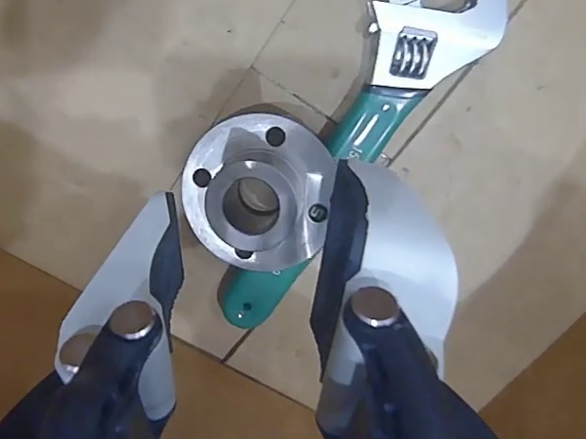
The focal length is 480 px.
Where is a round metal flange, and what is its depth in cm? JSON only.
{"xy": [258, 192], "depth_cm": 16.7}
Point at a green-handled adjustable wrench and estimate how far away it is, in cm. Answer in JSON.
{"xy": [410, 56], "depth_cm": 15.5}
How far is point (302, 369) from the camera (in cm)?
21.2
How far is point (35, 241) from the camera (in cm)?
18.7
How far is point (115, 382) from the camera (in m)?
0.078
